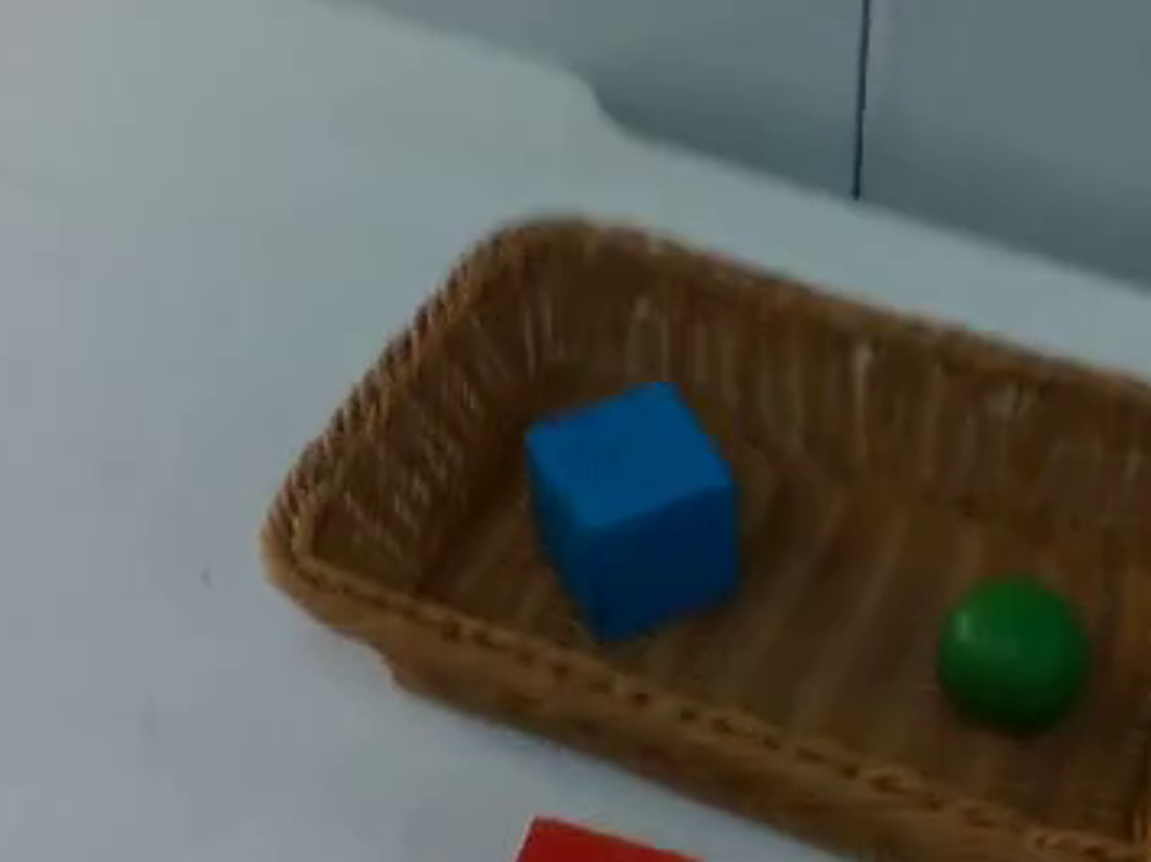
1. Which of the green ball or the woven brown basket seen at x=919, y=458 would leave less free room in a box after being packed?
the woven brown basket
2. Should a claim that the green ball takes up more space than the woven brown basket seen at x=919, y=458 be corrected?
yes
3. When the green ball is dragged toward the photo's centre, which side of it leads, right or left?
left
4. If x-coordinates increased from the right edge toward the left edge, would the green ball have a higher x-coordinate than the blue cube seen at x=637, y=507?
no
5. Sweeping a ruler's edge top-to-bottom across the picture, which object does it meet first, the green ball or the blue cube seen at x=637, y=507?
the blue cube
